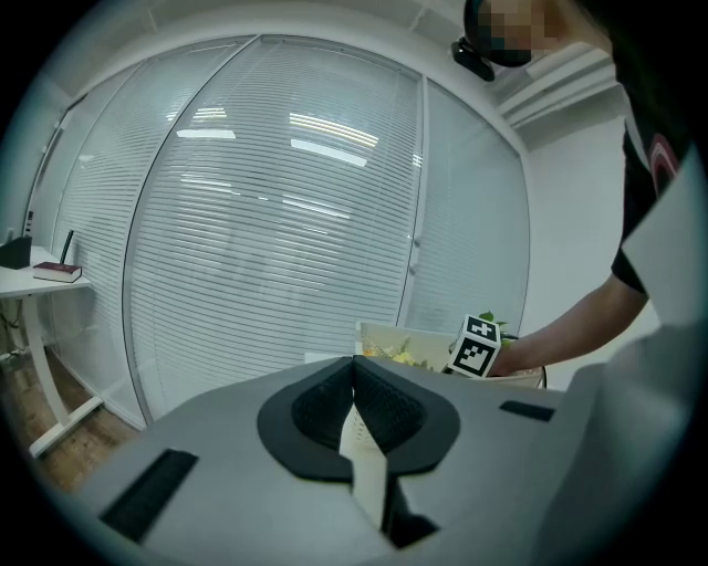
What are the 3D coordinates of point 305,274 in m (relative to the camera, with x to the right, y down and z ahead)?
(-0.147, -0.017, 0.504)

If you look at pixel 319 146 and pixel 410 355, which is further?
pixel 319 146

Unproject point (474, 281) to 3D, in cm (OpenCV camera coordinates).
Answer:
(57.7, 0.6, 69.8)

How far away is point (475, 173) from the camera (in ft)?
2.29

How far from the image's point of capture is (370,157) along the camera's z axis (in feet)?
1.79

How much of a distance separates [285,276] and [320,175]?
0.36m

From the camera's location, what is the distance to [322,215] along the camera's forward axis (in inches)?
20.14

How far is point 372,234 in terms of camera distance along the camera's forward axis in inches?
21.96

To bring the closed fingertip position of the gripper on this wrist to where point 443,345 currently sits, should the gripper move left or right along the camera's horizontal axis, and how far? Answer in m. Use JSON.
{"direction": "right", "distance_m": 0.234}

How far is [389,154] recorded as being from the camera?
0.57 metres

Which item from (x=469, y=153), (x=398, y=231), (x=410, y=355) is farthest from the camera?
(x=469, y=153)

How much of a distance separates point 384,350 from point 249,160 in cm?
72.5

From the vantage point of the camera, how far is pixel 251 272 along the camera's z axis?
460 mm

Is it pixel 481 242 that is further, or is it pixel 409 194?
pixel 481 242

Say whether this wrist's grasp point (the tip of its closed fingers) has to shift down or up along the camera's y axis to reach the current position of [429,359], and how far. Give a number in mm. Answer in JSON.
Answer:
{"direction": "down", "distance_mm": 162}

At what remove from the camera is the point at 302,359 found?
1.654 feet

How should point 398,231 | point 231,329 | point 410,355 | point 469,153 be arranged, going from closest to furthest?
point 410,355 < point 231,329 < point 398,231 < point 469,153

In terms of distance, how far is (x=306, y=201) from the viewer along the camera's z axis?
1.628 feet

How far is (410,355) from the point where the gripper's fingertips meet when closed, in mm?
355

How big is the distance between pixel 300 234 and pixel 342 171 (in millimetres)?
271

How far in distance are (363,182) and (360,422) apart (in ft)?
2.13

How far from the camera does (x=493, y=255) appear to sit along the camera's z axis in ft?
2.43

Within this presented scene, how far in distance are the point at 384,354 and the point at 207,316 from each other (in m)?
0.55

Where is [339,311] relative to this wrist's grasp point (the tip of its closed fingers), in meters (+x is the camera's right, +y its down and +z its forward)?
(-0.055, 0.048, 0.425)

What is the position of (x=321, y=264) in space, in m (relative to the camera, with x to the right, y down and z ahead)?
(-0.101, -0.049, 0.516)

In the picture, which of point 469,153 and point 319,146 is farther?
point 469,153

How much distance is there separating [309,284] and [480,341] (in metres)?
0.45
